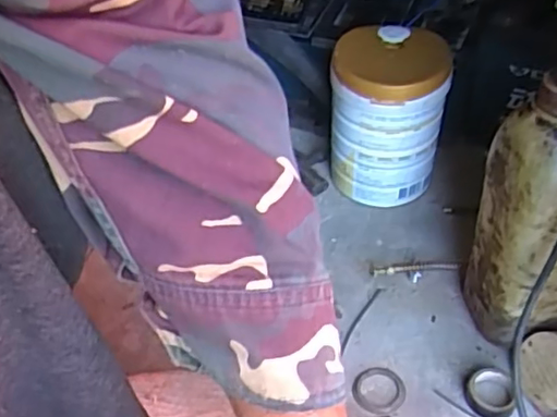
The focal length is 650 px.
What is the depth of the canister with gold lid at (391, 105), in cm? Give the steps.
Edges: (388, 26), (388, 208)
Physical span ~ 21.0 cm
Span in the image = 208 - 26 = 182 px
Distance from the camera = focal length * physical span / span in the image = 650 * 21.0 / 182 = 75.0 cm
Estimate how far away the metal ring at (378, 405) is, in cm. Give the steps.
Edges: (351, 391), (406, 391)
Physical span ~ 5.2 cm
Span in the image = 406 - 351 = 55 px
Distance from the camera = focal length * physical span / span in the image = 650 * 5.2 / 55 = 61.5 cm
